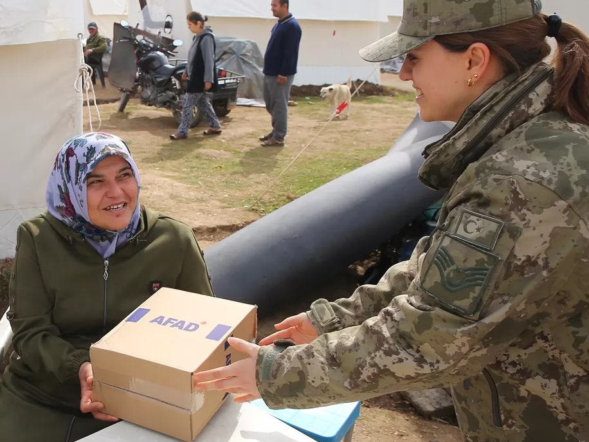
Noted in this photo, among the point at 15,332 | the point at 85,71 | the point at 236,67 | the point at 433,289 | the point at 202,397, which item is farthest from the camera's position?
the point at 236,67

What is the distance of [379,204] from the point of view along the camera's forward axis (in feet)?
14.4

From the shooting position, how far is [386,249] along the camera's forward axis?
475 cm

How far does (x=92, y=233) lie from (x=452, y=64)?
4.32 ft

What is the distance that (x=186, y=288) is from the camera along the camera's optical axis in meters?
2.08

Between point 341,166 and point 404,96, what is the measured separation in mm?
9146

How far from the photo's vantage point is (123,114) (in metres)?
11.5

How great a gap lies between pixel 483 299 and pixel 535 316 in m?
0.17

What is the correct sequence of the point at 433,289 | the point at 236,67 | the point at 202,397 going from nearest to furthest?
1. the point at 433,289
2. the point at 202,397
3. the point at 236,67

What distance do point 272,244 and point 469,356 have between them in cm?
281

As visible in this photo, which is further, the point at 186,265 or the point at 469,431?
the point at 186,265

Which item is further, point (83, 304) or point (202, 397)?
point (83, 304)

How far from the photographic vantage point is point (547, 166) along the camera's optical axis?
3.68ft

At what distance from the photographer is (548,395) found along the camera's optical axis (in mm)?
1277

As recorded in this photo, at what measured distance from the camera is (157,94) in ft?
34.2

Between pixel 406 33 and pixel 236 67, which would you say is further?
pixel 236 67

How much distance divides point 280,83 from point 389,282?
714 centimetres

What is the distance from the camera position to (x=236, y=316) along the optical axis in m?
1.62

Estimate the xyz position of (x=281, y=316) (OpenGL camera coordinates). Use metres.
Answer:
(-0.09, -0.69, -4.14)

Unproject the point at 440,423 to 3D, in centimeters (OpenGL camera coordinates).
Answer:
(80, -111, -319)

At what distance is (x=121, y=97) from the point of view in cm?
1314

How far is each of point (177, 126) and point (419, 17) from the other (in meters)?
9.93

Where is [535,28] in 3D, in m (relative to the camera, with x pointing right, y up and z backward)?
(0.53, 0.43, -1.29)
